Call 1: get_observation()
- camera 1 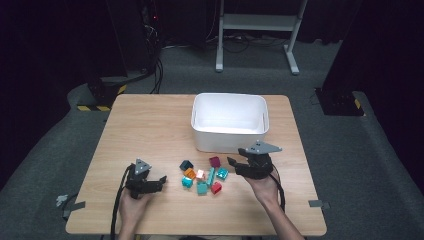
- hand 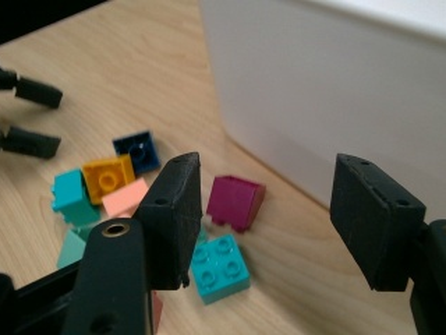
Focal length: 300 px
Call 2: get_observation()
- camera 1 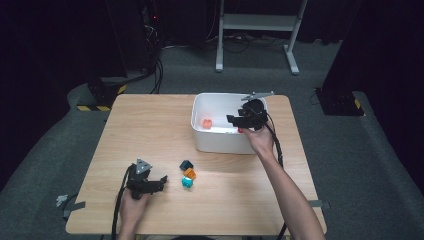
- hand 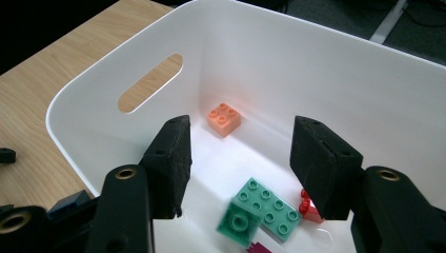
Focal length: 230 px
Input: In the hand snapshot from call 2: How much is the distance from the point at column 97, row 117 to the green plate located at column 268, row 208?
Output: 18.3 centimetres
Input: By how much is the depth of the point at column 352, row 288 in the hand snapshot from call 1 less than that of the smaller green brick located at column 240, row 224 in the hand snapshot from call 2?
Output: 3.7 centimetres
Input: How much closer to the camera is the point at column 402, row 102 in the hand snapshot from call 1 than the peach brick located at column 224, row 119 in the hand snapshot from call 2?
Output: 16.0 centimetres
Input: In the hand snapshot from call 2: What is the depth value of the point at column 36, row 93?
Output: 38.9 centimetres
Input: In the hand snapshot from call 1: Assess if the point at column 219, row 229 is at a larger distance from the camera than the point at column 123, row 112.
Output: no
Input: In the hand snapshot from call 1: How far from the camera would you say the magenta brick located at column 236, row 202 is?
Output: 21.0 centimetres
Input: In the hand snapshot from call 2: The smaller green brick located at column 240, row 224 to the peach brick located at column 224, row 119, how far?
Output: 11.8 centimetres
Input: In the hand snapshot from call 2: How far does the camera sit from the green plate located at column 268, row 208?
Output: 23.1 centimetres
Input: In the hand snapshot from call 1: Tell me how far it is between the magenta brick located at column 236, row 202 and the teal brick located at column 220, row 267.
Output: 4.5 centimetres
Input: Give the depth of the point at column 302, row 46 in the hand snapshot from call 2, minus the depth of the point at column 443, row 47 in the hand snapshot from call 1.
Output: 9.5 centimetres
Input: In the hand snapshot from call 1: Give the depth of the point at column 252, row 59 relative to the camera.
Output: 17.4 centimetres
